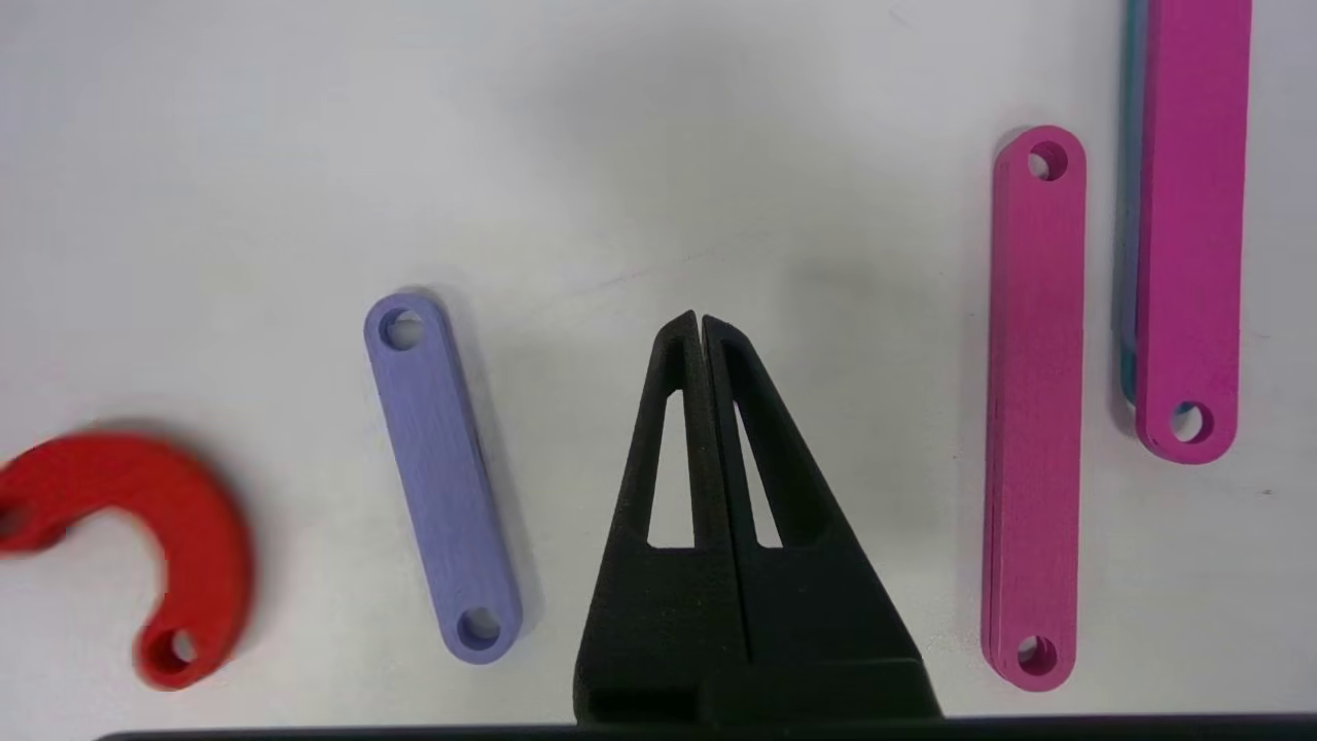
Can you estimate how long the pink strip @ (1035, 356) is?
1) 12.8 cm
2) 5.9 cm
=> 1) 12.8 cm
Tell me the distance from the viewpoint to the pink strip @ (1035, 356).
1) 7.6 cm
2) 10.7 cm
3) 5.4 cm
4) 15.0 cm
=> 4) 15.0 cm
